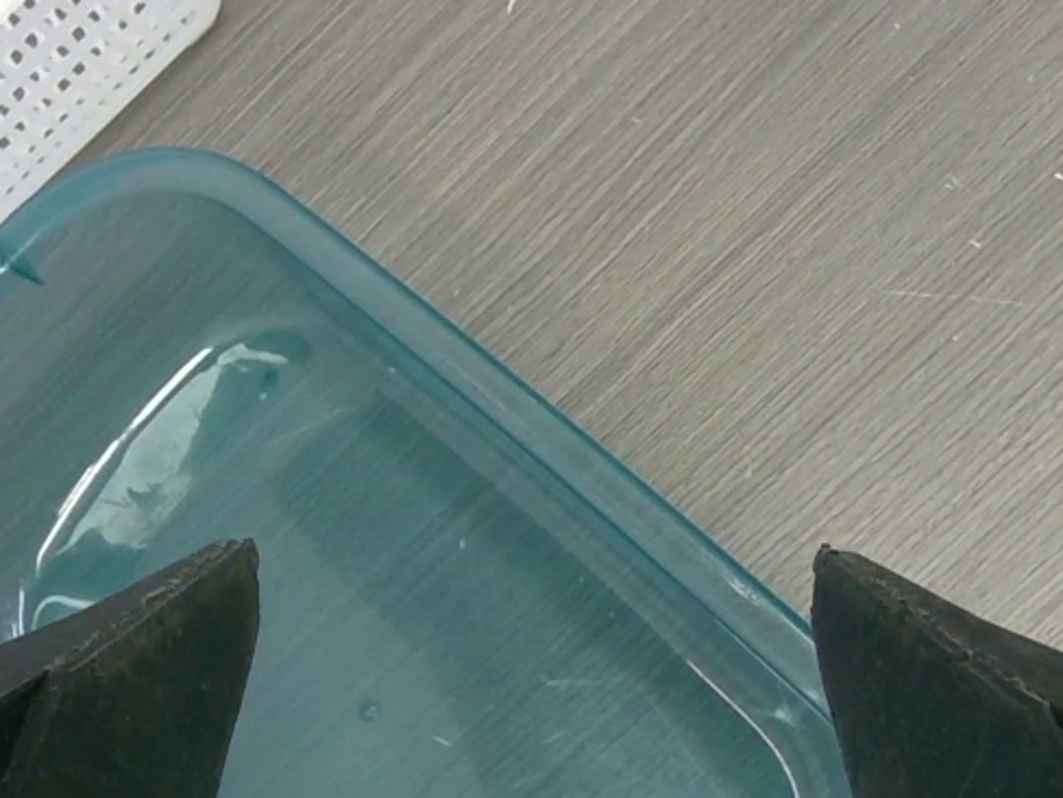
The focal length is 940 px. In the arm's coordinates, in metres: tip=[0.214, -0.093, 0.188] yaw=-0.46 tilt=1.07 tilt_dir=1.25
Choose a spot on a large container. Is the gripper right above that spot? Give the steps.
Large container: at (532, 788)
Going straight down, the gripper lands at: (670, 598)
Error right in the picture ~ -0.050 m
Error up in the picture ~ -0.064 m
Picture right, in the arm's axes = (cos(yaw), sin(yaw)) = (cos(-0.46), sin(-0.46)) = (0.896, -0.444)
Picture up, in the arm's axes = (-sin(yaw), cos(yaw)) = (0.444, 0.896)
Move = error right * picture right + error up * picture up = -0.050 * (0.896, -0.444) + (-0.064) * (0.444, 0.896) = (-0.073, -0.035) m
Target = tip + move = (0.214, -0.093) + (-0.073, -0.035) = (0.141, -0.128) m
Distance to move = sqrt((-0.073)**2 + (-0.035)**2) = 0.081 m
Lined up (within 0.02 m)? 0.081 >= 0.02, so no
